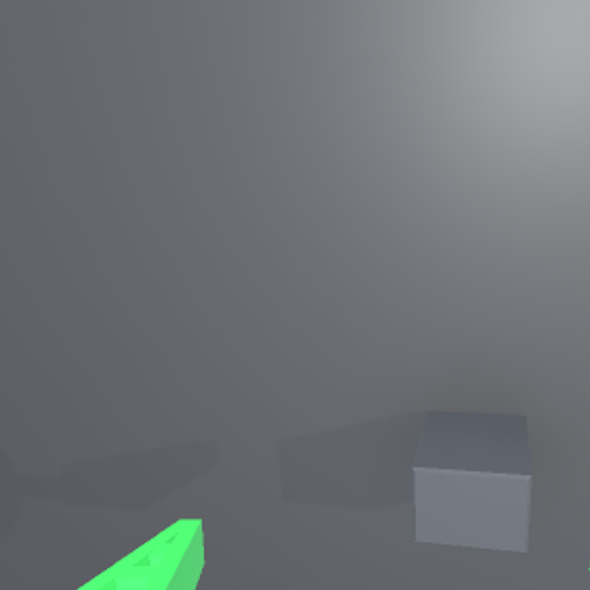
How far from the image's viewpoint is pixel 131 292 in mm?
247

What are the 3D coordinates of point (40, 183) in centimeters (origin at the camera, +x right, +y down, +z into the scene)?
(-9.8, -4.2, 24.8)

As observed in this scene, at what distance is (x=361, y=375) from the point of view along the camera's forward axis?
223mm

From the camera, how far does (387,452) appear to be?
0.228 meters

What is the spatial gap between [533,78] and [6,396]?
257 mm

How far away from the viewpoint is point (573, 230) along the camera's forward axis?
0.187 m

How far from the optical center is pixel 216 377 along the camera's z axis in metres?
0.245

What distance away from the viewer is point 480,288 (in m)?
0.201

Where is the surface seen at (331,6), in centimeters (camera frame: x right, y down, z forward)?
(1.3, -9.0, 19.7)

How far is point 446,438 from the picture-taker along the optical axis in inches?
7.61

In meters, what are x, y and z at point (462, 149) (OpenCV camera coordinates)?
(0.055, -0.047, 0.193)

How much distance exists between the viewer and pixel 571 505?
20.8cm

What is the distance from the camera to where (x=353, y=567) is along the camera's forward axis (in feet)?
0.807
